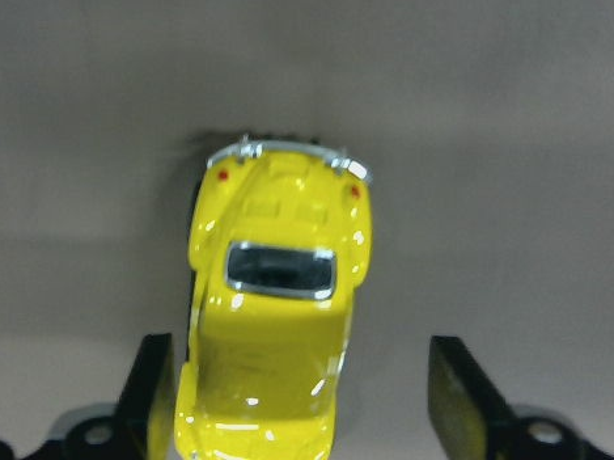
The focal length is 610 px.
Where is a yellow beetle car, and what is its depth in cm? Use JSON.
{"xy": [280, 233], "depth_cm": 16.7}
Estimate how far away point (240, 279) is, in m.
0.167
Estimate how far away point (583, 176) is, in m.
0.192
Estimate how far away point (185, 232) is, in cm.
20.2
